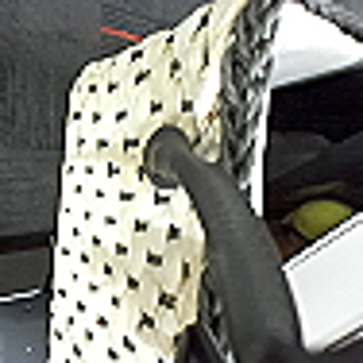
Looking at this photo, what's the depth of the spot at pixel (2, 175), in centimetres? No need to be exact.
60 cm

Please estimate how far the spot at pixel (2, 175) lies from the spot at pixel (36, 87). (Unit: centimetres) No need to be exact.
18 cm

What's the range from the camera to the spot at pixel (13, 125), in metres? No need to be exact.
0.61 m

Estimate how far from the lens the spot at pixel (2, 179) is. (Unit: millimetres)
603 mm

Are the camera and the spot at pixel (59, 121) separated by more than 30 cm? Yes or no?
Yes

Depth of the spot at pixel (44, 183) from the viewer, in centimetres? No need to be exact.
65 cm

